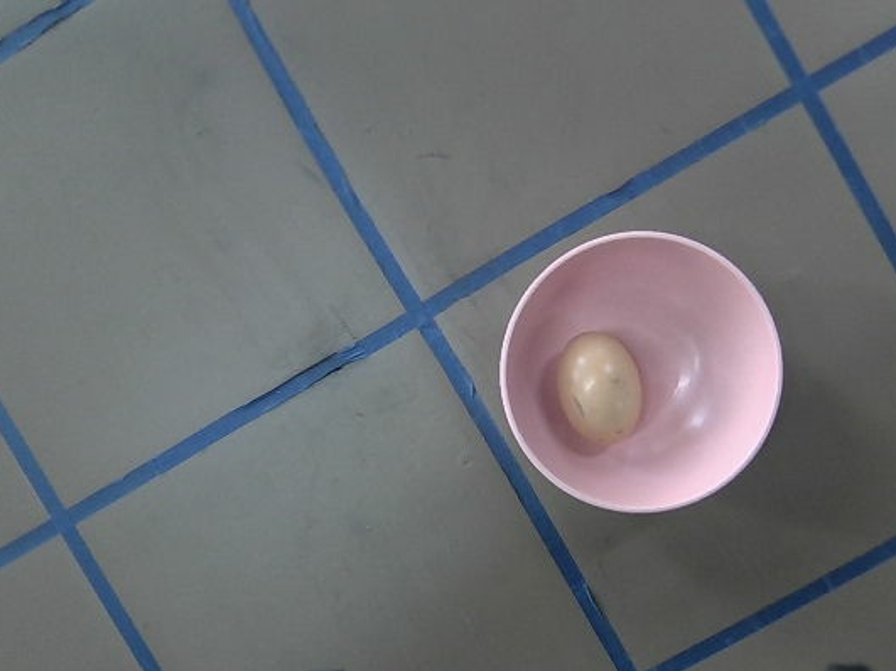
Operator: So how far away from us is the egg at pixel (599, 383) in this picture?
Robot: ~39.1 centimetres.
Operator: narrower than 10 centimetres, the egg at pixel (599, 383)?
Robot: Yes.
